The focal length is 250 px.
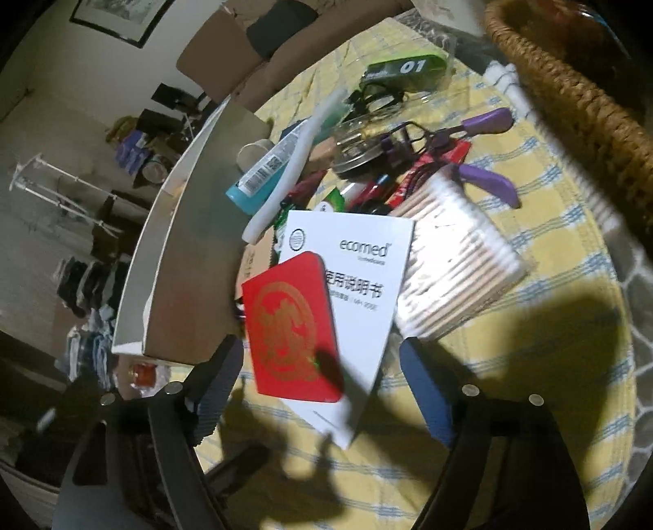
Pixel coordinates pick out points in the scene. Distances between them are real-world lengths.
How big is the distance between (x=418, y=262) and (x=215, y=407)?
111mm

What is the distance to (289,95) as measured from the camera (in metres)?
0.408

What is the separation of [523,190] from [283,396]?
0.707 ft

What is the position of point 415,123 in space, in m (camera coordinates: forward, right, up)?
(0.172, 0.079, 0.122)

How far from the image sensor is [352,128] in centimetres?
22.0

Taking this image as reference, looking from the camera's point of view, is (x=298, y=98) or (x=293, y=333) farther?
(x=298, y=98)

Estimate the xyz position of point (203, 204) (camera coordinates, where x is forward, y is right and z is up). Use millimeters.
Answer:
(247, -128, 72)

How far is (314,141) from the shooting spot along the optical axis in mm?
231

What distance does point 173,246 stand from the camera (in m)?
0.208

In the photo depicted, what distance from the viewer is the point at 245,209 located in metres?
0.249

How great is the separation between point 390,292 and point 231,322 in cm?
17.5

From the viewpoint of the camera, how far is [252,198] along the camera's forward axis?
0.245m

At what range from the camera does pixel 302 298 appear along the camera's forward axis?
16.0 centimetres

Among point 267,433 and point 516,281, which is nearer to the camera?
point 516,281

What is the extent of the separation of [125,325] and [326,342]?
439 millimetres

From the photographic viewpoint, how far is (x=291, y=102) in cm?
38.0

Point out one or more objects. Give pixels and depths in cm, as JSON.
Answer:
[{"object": "white box", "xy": [183, 245], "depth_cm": 21.7}, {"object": "booklet", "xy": [358, 277], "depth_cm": 13.8}, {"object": "red card", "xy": [291, 326], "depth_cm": 16.6}]
